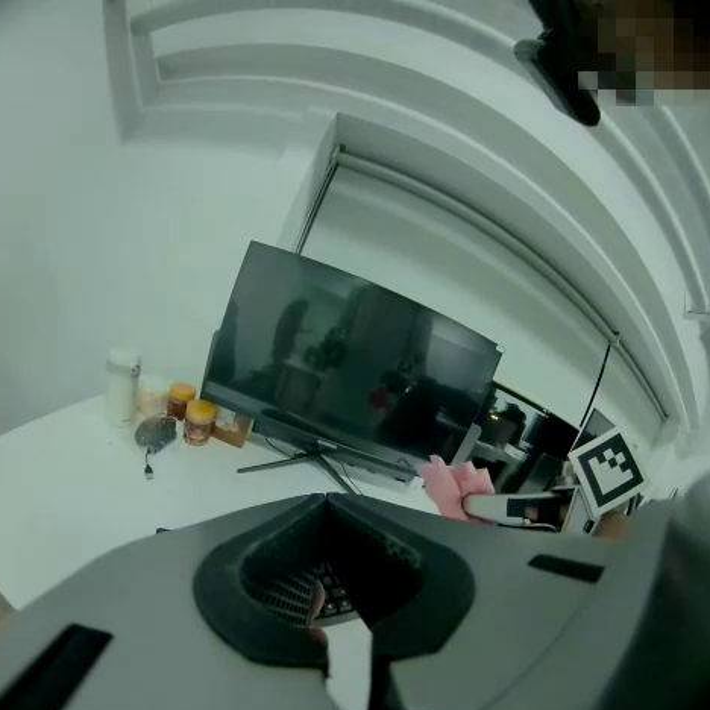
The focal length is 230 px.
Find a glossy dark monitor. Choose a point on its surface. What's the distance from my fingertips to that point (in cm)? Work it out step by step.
Where the fingertips would meet: pixel (338, 489), depth: about 11.0 cm
Glossy dark monitor: pixel (348, 372), depth: about 47.1 cm
Ahead = object depth - fingertip depth = 47.1 - 11.0 = 36.1 cm
Right of the fingertips: about 4.4 cm
Down from the fingertips: about -7.8 cm
Total distance = sqrt(ahead^2 + right^2 + down^2) = sqrt(36.1^2 + 4.4^2 + (-7.8)^2) = 37.2 cm
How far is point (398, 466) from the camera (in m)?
0.51
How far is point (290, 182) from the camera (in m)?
0.54
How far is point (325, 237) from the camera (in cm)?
75.9
